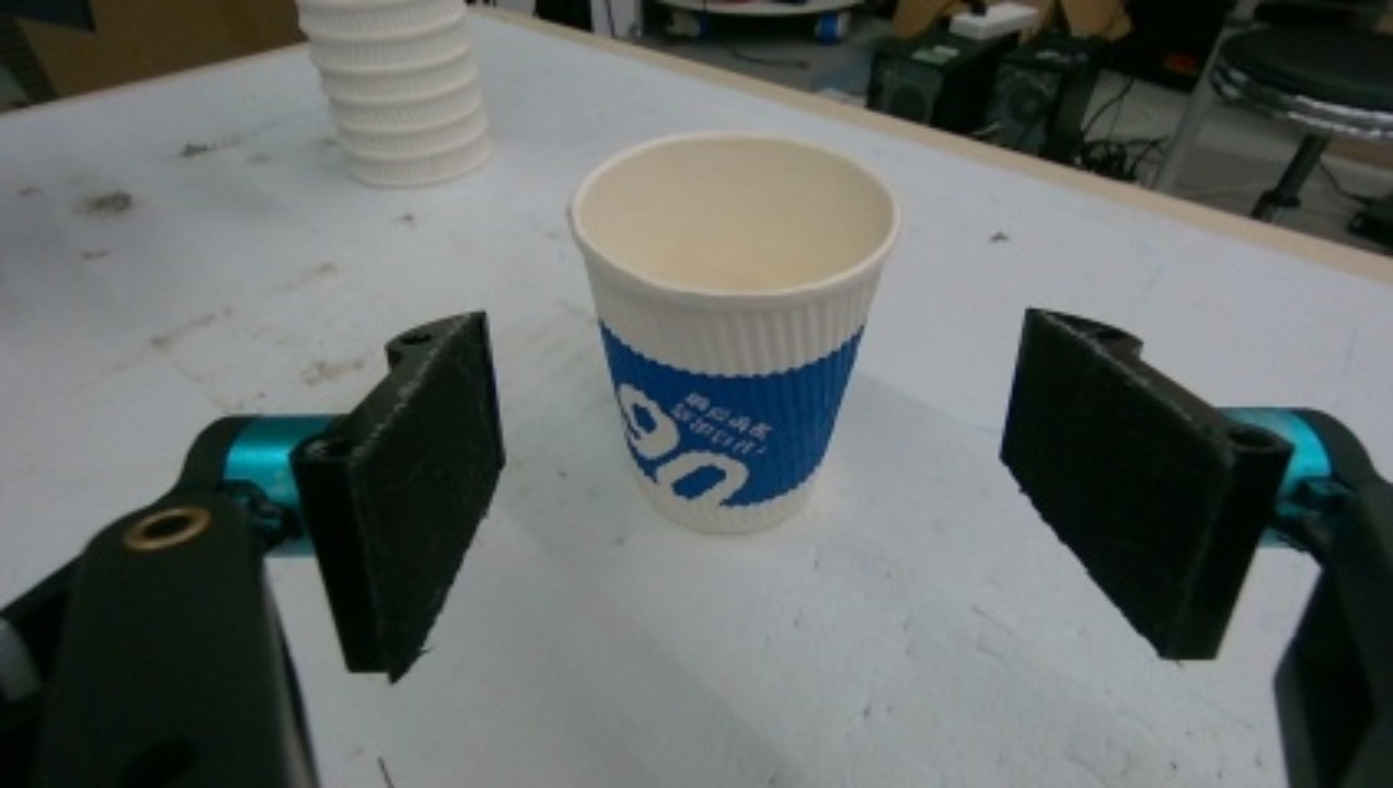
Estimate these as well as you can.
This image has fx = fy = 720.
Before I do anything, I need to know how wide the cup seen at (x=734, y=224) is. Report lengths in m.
0.062 meters
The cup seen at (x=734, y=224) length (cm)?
10.2 centimeters
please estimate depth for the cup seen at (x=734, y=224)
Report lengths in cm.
20.2 centimeters
